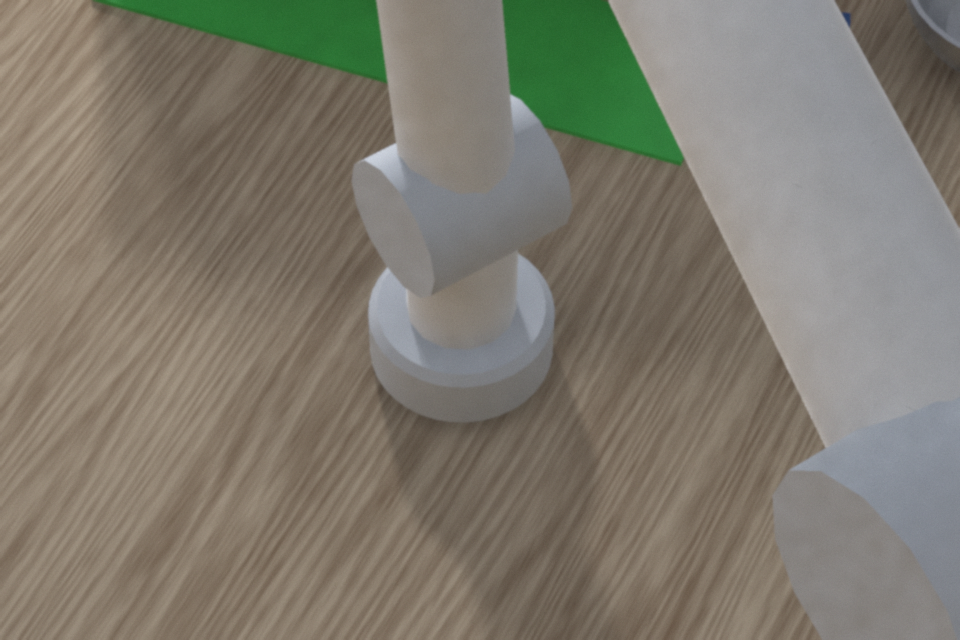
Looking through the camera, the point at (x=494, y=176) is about 0.927 m away.
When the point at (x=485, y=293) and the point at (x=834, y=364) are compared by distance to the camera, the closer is the point at (x=834, y=364).
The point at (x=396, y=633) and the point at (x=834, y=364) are 0.492 m apart.
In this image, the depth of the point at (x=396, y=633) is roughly 0.963 m.
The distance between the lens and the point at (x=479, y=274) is 0.966 m.
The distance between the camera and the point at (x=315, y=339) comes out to 1.052 m.
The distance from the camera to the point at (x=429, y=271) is 0.932 m.
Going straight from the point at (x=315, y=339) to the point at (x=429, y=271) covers 0.135 m.
